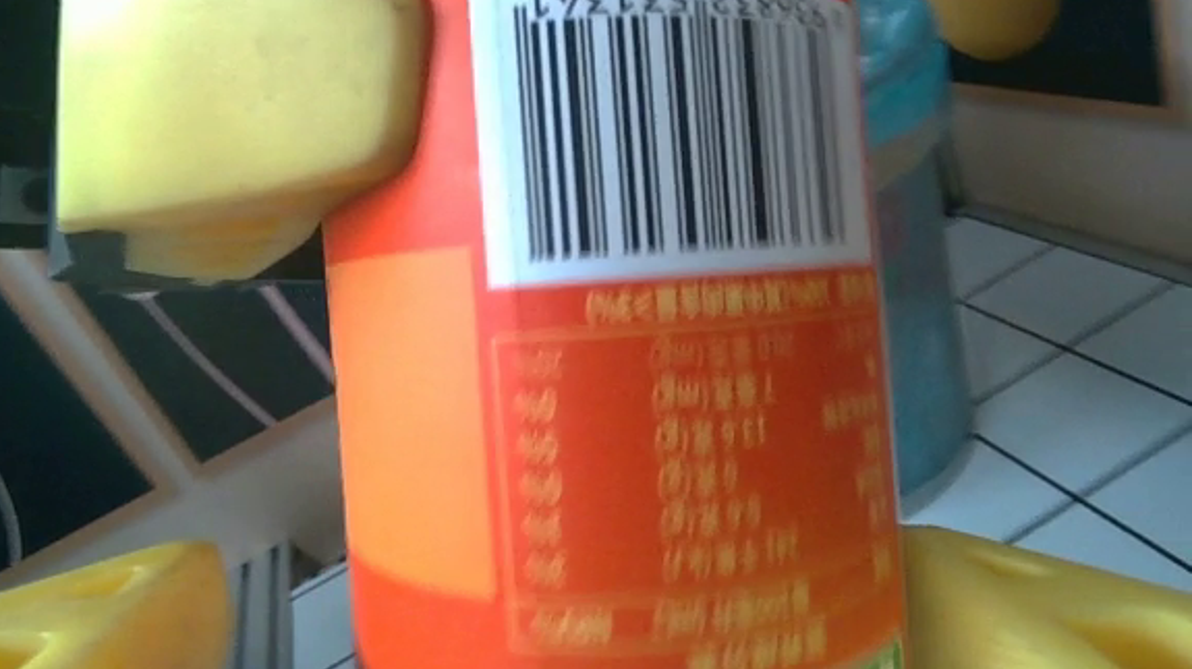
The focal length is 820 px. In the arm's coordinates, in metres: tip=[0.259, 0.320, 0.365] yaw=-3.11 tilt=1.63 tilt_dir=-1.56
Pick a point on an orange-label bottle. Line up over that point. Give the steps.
Orange-label bottle: at (608, 324)
Going straight down, the gripper lands at: (546, 577)
Offset right in the image ≈ 0.019 m
Offset up in the image ≈ -0.014 m (measured parallel to the ground, though from here the point appears above the landing spot)
Image right, in the arm's axes = (cos(yaw), sin(yaw)) = (cos(-3.11), sin(-3.11)) = (-1.000, -0.032)
Image up, in the arm's axes = (-sin(yaw), cos(yaw)) = (0.032, -1.000)
Move = offset right × image right + offset up × image up = 0.019 × (-1.000, -0.032) + (-0.014) × (0.032, -1.000) = (-0.019, 0.013) m
Goal = tip + move = (0.259, 0.320) + (-0.019, 0.013) = (0.240, 0.333) m
Length of the move = √((-0.019)² + 0.013²) = 0.023 m
Lined up already (within 0.02 m)? 0.023 ≥ 0.02, so no
